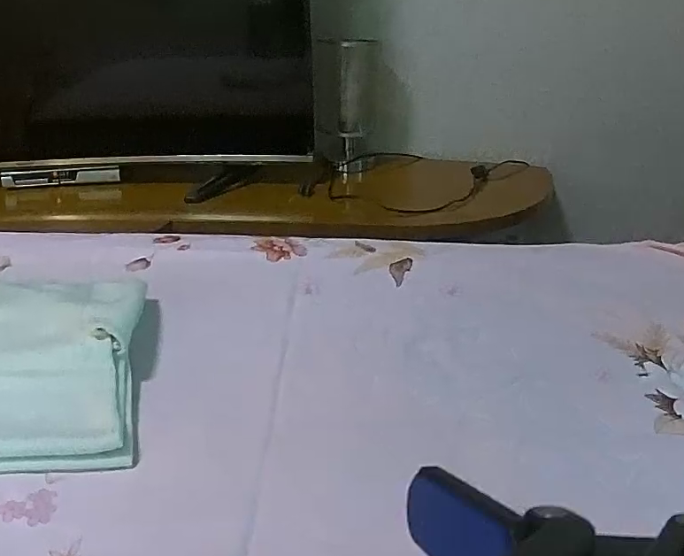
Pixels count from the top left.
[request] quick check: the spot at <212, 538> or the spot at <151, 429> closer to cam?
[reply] spot at <212, 538>
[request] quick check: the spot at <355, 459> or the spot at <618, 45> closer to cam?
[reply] spot at <355, 459>
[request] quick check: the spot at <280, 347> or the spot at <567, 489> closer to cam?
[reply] spot at <567, 489>
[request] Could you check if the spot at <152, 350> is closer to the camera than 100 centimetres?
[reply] yep
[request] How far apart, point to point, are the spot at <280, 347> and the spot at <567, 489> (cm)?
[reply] 28.2
